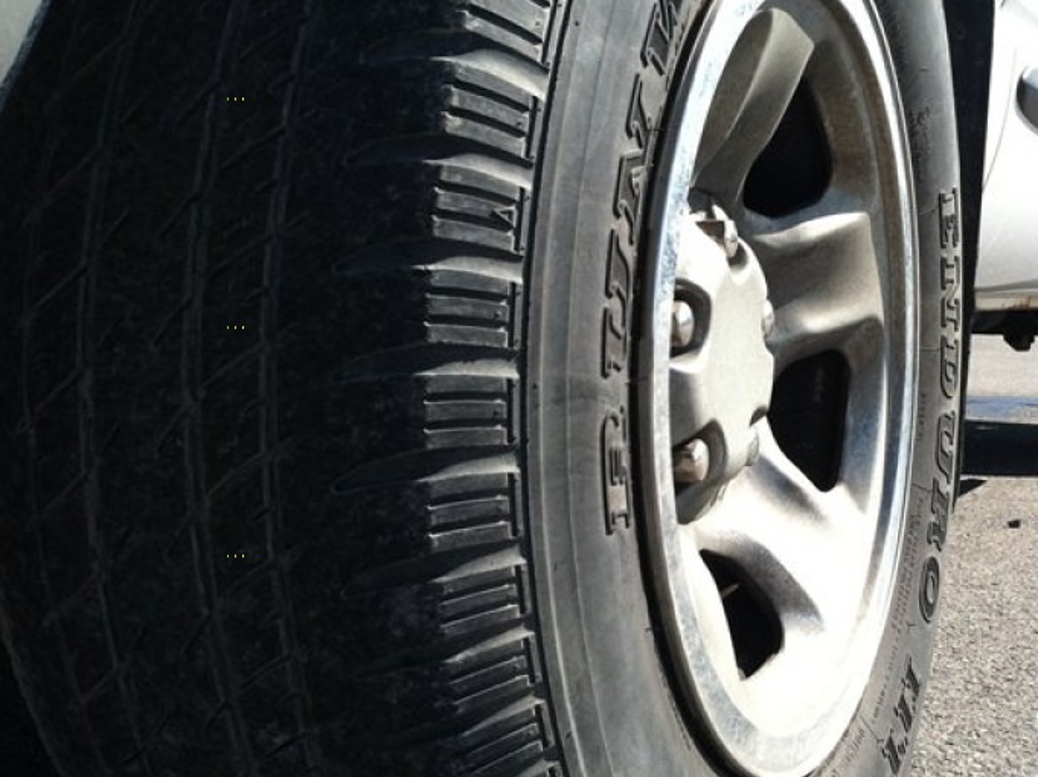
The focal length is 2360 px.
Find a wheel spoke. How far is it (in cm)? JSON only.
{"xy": [788, 543], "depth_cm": 125.7}
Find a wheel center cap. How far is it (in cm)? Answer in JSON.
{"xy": [717, 358], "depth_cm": 113.1}
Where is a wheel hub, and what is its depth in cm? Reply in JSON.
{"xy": [781, 358], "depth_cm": 128.6}
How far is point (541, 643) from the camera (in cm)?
91.5
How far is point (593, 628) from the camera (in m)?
0.941
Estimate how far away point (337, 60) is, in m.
0.887
